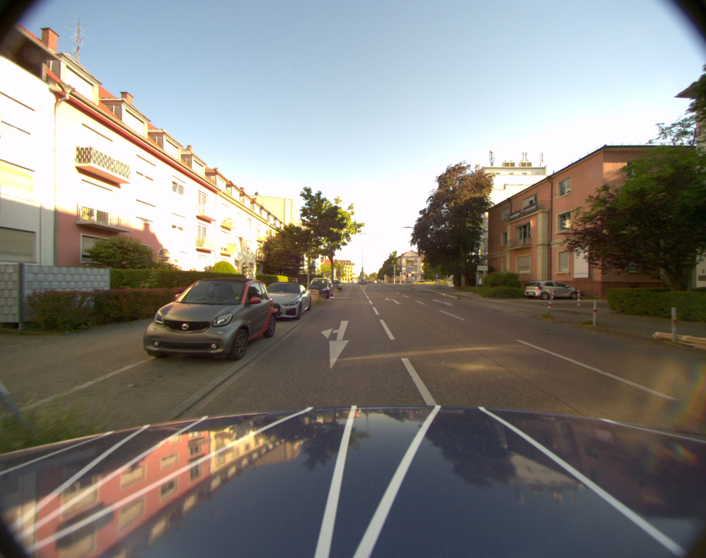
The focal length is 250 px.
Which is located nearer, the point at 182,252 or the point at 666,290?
the point at 666,290

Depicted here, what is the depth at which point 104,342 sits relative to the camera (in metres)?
6.15

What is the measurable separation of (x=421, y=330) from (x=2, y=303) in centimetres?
1085

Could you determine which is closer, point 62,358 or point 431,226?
point 62,358

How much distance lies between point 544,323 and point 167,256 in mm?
24234

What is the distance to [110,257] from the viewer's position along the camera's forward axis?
1247cm

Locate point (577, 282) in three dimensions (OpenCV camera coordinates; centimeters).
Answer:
(1876, 2, 2083)

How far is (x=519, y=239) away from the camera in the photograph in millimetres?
27739

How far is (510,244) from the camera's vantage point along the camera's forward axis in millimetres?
28879

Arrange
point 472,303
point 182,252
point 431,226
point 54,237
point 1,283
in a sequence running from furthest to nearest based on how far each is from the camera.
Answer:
1. point 431,226
2. point 182,252
3. point 472,303
4. point 54,237
5. point 1,283

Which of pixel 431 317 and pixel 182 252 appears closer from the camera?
pixel 431 317

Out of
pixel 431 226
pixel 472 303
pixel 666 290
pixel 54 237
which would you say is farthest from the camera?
pixel 431 226

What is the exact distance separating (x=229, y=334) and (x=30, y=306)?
233 inches

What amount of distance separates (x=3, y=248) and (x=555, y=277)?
35.8 meters

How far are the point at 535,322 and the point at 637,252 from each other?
175 inches

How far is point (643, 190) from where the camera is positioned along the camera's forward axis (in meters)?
10.4

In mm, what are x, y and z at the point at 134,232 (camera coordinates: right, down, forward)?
(-14332, -3209, 16156)

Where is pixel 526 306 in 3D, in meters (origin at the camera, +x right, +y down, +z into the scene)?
(10.84, 1.59, 15.65)

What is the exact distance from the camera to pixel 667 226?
9.29m

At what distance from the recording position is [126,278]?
11.7 meters

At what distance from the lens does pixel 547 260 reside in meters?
23.9

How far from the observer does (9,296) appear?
5975 millimetres

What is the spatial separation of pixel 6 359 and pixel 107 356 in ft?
5.53
